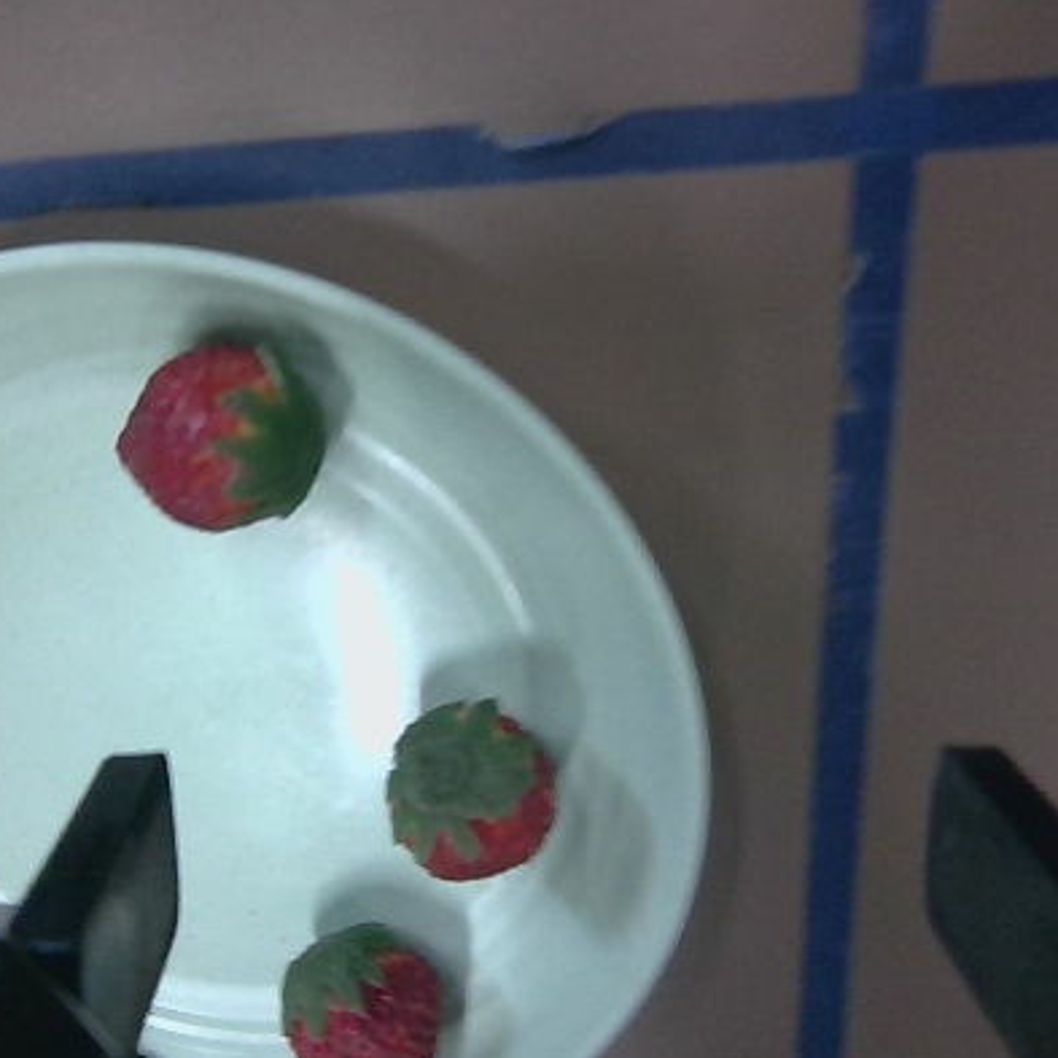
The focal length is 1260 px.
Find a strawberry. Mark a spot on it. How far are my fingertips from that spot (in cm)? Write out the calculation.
Where the fingertips would meet: pixel (548, 793), depth ≈ 15.9 cm
Strawberry: pixel (475, 776), depth ≈ 22.3 cm
Ahead = object depth - fingertip depth = 22.3 - 15.9 = 6.4 cm
Right of the fingertips ≈ -0.8 cm
Down from the fingertips ≈ 1.2 cm
Straight-line distance = sqrt(ahead^2 + right^2 + down^2) = sqrt(6.4^2 + (-0.8)^2 + 1.2^2) = 6.6 cm
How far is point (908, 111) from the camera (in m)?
0.196
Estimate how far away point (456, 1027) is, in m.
0.260
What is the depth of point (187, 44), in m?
0.208
